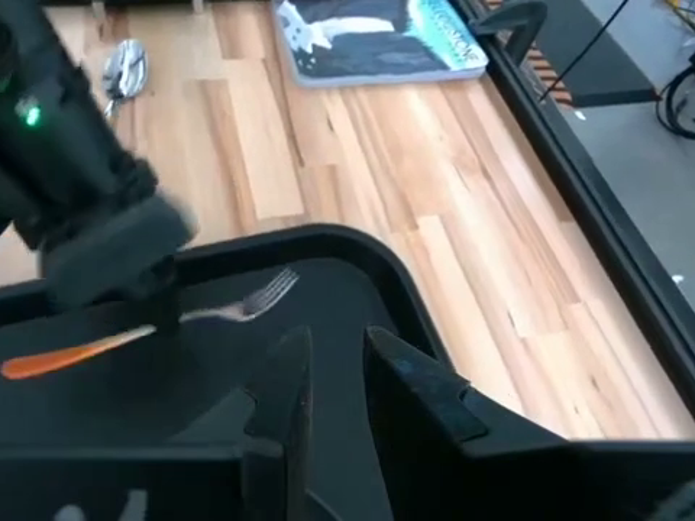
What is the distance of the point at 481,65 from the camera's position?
1.743 ft

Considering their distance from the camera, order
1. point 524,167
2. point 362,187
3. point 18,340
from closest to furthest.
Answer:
point 18,340
point 362,187
point 524,167

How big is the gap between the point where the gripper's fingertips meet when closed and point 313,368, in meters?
0.237

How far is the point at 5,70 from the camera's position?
172 millimetres

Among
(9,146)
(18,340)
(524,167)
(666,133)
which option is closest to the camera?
(9,146)

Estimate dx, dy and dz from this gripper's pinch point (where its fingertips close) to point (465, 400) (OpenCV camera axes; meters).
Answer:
(0.018, 0.001, -0.038)

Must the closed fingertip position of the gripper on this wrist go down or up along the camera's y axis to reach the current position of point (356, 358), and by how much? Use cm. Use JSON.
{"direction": "down", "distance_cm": 5.3}

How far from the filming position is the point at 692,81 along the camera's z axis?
2.099 meters

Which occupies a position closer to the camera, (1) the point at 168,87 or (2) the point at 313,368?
(2) the point at 313,368

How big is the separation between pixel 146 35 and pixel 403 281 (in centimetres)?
37.8

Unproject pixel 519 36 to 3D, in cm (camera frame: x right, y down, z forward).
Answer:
(20.1, -26.4, 57.9)

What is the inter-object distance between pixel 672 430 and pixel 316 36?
0.484 metres

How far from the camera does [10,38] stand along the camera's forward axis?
0.172 m

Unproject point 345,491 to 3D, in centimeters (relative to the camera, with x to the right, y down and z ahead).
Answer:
(-0.2, 14.9, 30.3)

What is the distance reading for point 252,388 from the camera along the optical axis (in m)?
0.073

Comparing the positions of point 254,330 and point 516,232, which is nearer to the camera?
point 254,330

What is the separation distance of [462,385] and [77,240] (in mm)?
140

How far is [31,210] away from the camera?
0.639 ft

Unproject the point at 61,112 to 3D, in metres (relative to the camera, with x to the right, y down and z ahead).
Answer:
(-0.123, -0.064, 0.190)

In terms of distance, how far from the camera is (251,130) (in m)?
0.441

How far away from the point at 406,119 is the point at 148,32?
28.8cm

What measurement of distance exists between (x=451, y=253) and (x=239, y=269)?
0.592 feet

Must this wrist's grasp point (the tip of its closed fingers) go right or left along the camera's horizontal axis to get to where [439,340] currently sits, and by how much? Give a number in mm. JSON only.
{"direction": "right", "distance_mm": 67}

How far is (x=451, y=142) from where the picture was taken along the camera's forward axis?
48.4cm

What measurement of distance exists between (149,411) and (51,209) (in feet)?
0.519

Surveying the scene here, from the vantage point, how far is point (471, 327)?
15.08 inches

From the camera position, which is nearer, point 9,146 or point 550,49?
point 9,146
